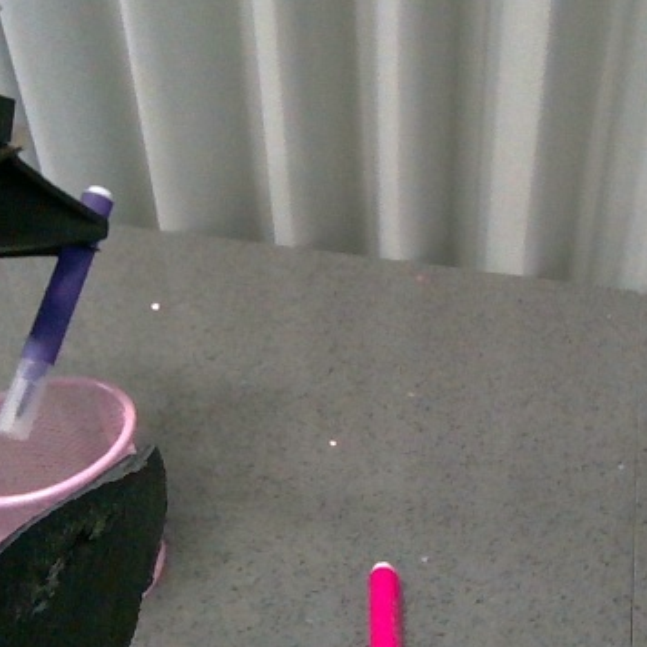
A point one quarter of the way from the pink pen at 386,642 toward the cup lies on which side of the pink pen at 386,642, right or left? Answer: left
Suppose a straight sweep across the picture passes the pink pen at 386,642 and then the purple pen at 42,348. Does it end on the left or right side? Answer: left
Reading the photo row by row from the top, which of the purple pen at 42,348 or the pink pen at 386,642 would you reach first? Answer: the purple pen
